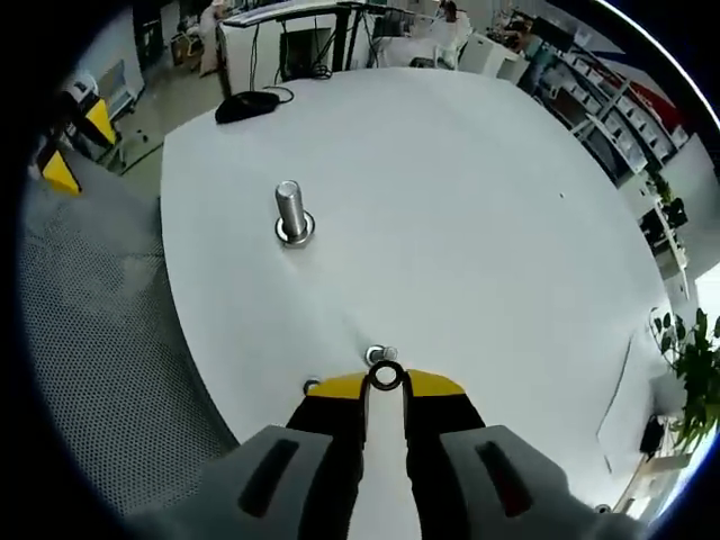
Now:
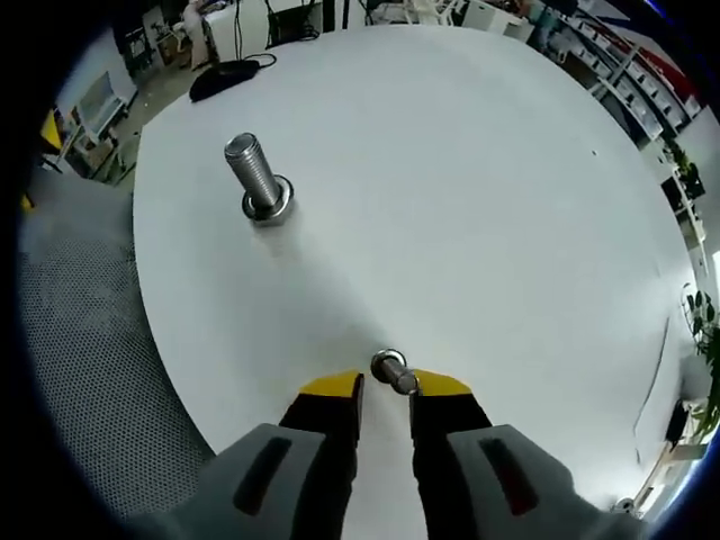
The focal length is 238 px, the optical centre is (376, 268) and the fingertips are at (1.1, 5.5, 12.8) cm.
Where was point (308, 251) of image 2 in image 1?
[323, 270]
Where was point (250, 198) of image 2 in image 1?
[281, 224]
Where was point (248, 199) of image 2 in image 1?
[278, 225]
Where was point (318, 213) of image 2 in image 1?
[332, 238]
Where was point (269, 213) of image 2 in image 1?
[295, 239]
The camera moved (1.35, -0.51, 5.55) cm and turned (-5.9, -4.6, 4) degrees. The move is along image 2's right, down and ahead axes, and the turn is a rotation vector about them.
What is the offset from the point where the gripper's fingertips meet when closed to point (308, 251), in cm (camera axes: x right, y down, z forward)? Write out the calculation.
Same point in image 1: (323, 270)
Lens distortion: small
Without the rotation = (323, 270) rotated by (5.9, 4.6, -4) degrees = (342, 249)
Disparity in x = 342 − 308 = 34 px
Pixels from centre = 342 − 376 = -34 px
Depth = (focal length × move right − pixels from centre × move ahead) ÷ disparity = (238 × 1.35 − (-34) × 5.55) ÷ 34 = (321.3 − (-188.7)) ÷ 34 = 510 ÷ 34 = 15.0 cm
Right of the camera = (x − centre x) × depth ÷ focal length = (308 − 376) × 15.0 ÷ 238 = -4.3 cm
Down from the camera = (y − centre y) × depth ÷ focal length = (251 − 268) × 15.0 ÷ 238 = -1.1 cm
From the fingertips = (right, down, depth) − fingertips = (-4.3, -1.1, 15.0) − (1.1, 5.5, 12.8) = (-5.4, -6.6, 2.2) cm
Would the fingertips close on that exact spot? no
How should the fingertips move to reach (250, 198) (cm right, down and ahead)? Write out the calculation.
Same point in image 1: (281, 224)
Lens distortion: too large to triangulate
Estimated depth ≈ 13.7 cm
Right of the camera ≈ -8.3 cm
Down from the camera ≈ -4.6 cm
From the fingertips = (right, down, depth) − fingertips = (-8.3, -4.6, 13.7) − (1.1, 5.5, 12.8) = (-9.4, -10.1, 0.9) cm
Would the fingertips close on that exact spot? no
